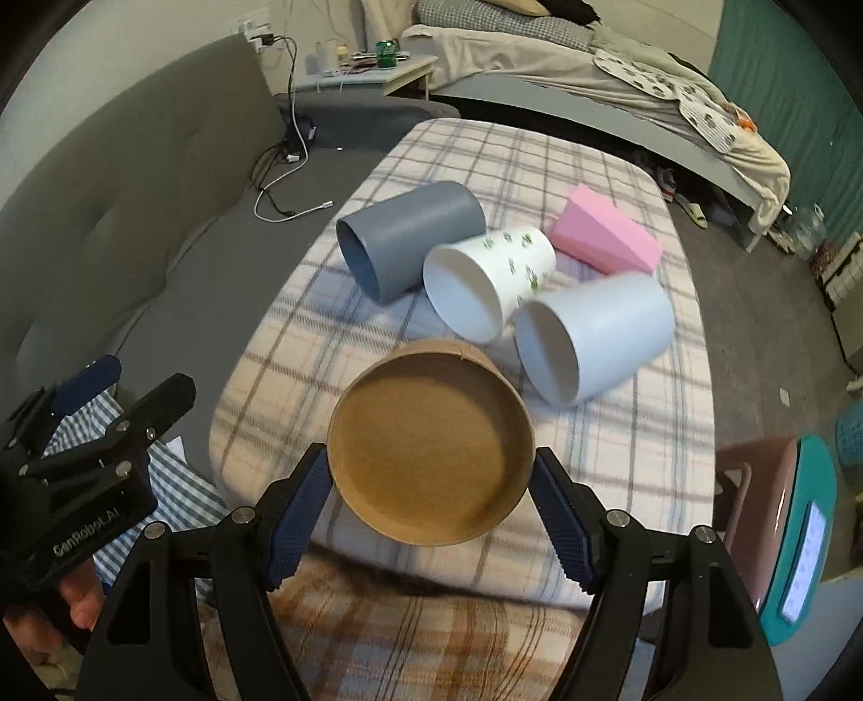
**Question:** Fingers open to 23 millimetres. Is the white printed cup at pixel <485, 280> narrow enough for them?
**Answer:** no

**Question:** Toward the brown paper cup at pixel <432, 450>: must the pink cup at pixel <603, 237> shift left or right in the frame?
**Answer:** left

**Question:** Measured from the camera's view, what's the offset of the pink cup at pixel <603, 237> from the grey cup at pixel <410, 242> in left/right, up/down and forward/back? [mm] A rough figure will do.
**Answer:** right: 160 millimetres, up: 24 millimetres, forward: 24 millimetres

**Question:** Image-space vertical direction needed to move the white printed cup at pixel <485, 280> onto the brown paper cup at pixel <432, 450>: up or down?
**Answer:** down

